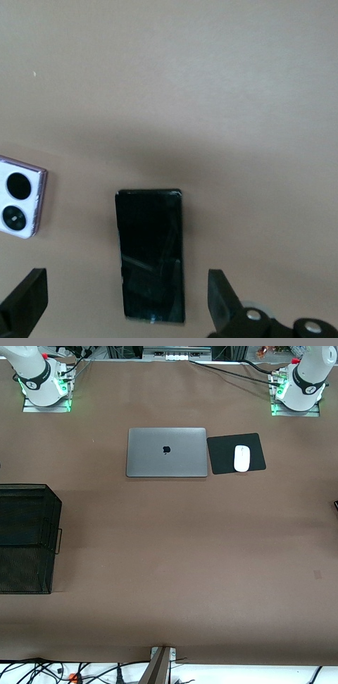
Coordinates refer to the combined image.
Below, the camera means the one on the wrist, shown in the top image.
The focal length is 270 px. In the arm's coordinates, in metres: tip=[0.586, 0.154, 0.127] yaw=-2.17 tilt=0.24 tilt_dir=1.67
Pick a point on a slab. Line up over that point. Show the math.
Slab: pixel (150, 253)
Where the gripper would land: (157, 203)
Gap right in the image: about -0.007 m
Gap up in the image: about -0.058 m
Image right, in the arm's axes = (cos(yaw), sin(yaw)) = (cos(-2.17), sin(-2.17)) = (-0.564, -0.826)
Image up, in the arm's axes = (-sin(yaw), cos(yaw)) = (0.826, -0.564)
Move = gap right * image right + gap up * image up = -0.007 * (-0.564, -0.826) + (-0.058) * (0.826, -0.564) = (-0.044, 0.038) m
Goal = tip + move = (0.586, 0.154) + (-0.044, 0.038) = (0.542, 0.192) m
Length of the move = sqrt((-0.044)^2 + 0.038^2) = 0.058 m
Already lined up (within 0.02 m)? 0.058 >= 0.02, so no
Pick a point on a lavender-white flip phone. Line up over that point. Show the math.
Lavender-white flip phone: pixel (10, 196)
Where the gripper would land: (157, 203)
Gap right in the image: about -0.166 m
Gap up in the image: about 0.003 m
Image right, in the arm's axes = (cos(yaw), sin(yaw)) = (cos(-2.17), sin(-2.17)) = (-0.564, -0.826)
Image up, in the arm's axes = (-sin(yaw), cos(yaw)) = (0.826, -0.564)
Move = gap right * image right + gap up * image up = -0.166 * (-0.564, -0.826) + 0.003 * (0.826, -0.564) = (0.096, 0.135) m
Goal = tip + move = (0.586, 0.154) + (0.096, 0.135) = (0.682, 0.289) m
Length of the move = sqrt(0.096^2 + 0.135^2) = 0.166 m
Already lined up (within 0.02 m)? 0.166 >= 0.02, so no
